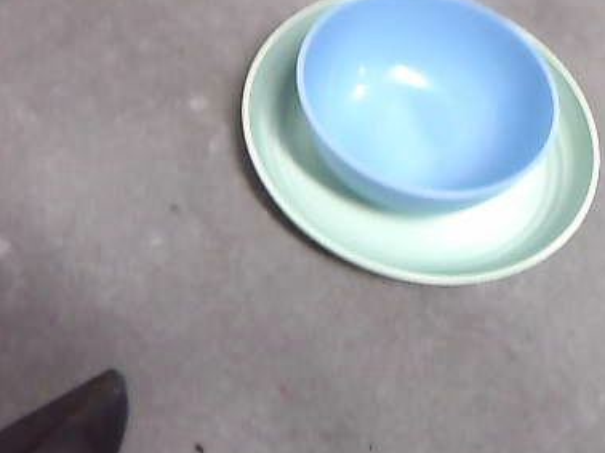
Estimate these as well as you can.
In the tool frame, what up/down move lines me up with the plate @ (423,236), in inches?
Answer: Move 3.0 inches down.
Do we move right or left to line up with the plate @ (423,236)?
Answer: Hmm, right.
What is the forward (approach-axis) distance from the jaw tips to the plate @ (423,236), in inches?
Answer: Around 9.9 inches to go.
